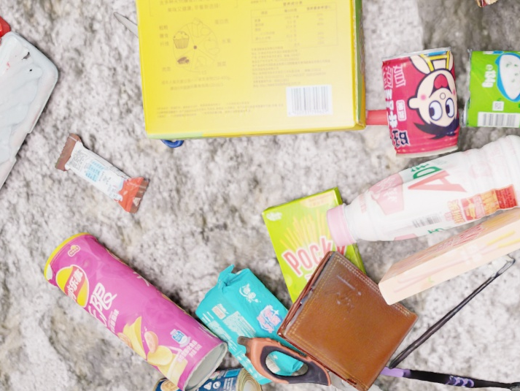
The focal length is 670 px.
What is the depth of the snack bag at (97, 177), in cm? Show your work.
Edge pixels: (62, 149), (142, 198)
True size across the line of sight ≈ 10.4 cm
Size in the image = sqrt((142 - 62)^2 + (198 - 149)^2) = 94 px
Distance = focal length * true size / size in the image = 670 * 10.4 / 94 = 74.1 cm
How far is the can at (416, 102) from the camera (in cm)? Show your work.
Edge pixels: (420, 51), (420, 157)
True size across the line of sight ≈ 9.9 cm
Size in the image = 157 - 51 = 106 px
Distance = focal length * true size / size in the image = 670 * 9.9 / 106 = 62.6 cm
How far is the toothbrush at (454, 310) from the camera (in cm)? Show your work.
Edge pixels: (389, 367), (513, 258)
True size across the line of sight ≈ 17.5 cm
Size in the image = sqrt((513 - 389)^2 + (367 - 258)^2) = 165 px
Distance = focal length * true size / size in the image = 670 * 17.5 / 165 = 71.1 cm
